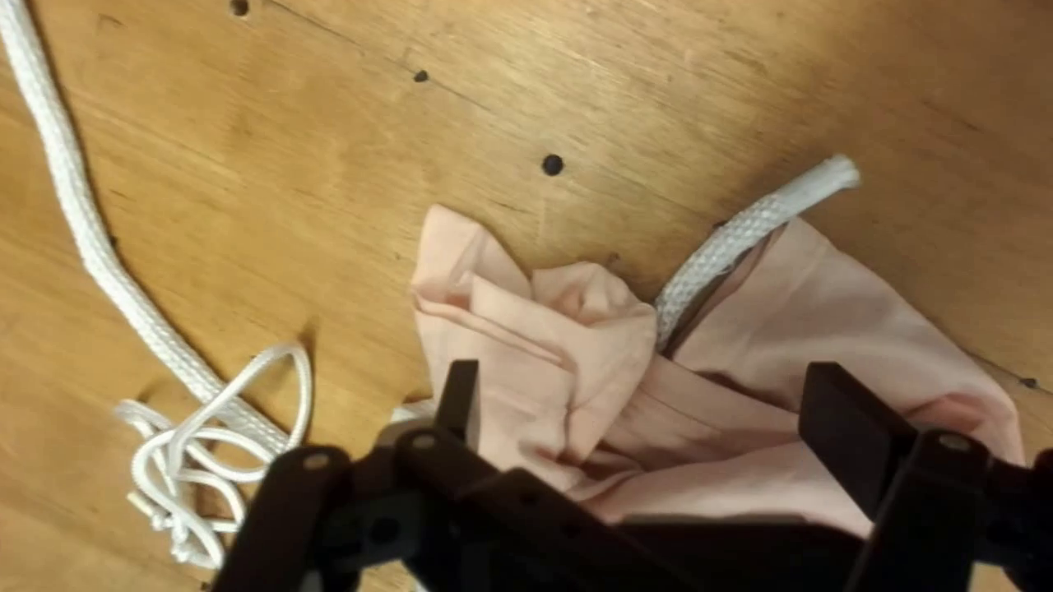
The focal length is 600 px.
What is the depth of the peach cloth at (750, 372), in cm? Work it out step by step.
Real span ≈ 23.0 cm
Edges: (425, 354), (997, 386)
Apparent span = √((997 − 425)² + (386 − 354)²) = 573 px
Depth = focal length × real span ÷ apparent span = 600 × 23.0 ÷ 573 = 24.1 cm
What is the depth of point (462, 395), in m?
0.134
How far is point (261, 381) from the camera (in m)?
0.310
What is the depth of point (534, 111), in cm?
26.2
